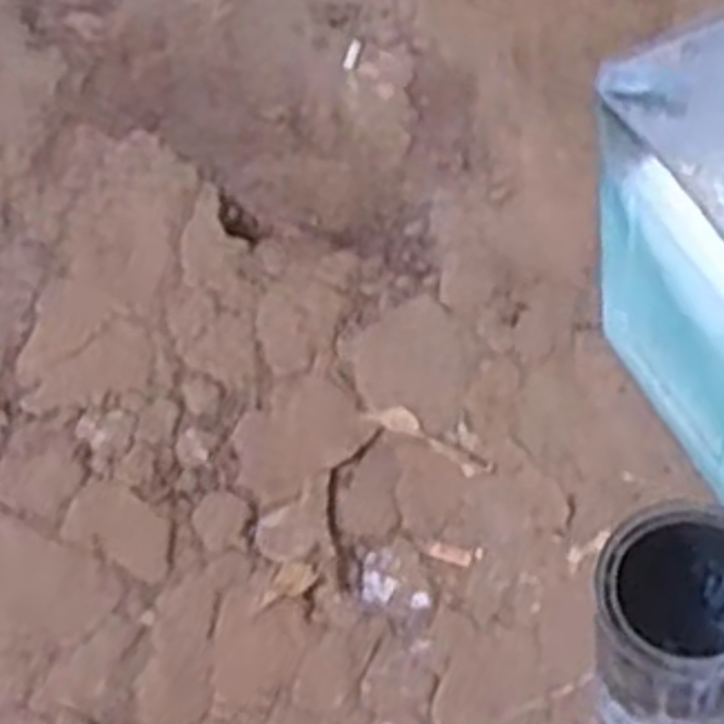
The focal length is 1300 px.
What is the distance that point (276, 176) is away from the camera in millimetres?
1105

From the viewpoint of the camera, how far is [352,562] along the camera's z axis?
0.895 m

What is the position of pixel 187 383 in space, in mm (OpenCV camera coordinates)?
(-131, 16, 1009)

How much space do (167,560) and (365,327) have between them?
22.7 cm

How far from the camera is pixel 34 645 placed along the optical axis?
0.910 metres

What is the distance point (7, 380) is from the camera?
1.053 metres

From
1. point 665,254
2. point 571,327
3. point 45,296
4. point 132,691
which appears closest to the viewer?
point 665,254

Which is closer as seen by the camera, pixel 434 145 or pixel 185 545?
pixel 185 545

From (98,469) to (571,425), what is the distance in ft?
1.140

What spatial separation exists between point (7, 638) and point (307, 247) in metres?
0.367

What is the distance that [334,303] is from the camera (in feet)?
3.346

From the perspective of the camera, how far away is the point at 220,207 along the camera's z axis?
108.0 cm

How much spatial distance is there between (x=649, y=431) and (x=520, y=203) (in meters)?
0.249

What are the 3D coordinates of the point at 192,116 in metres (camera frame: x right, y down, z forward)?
(-0.150, -0.220, 1.179)

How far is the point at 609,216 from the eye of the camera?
0.835 meters

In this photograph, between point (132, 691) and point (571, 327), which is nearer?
point (132, 691)

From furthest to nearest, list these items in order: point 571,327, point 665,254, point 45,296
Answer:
point 45,296, point 571,327, point 665,254

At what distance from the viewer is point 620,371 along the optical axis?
938 mm

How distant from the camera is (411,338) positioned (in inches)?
39.04

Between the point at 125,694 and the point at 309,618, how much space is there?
5.06 inches

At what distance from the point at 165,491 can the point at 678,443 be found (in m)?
0.369

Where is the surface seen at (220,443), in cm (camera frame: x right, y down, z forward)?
(-10.2, 5.9, 97.1)
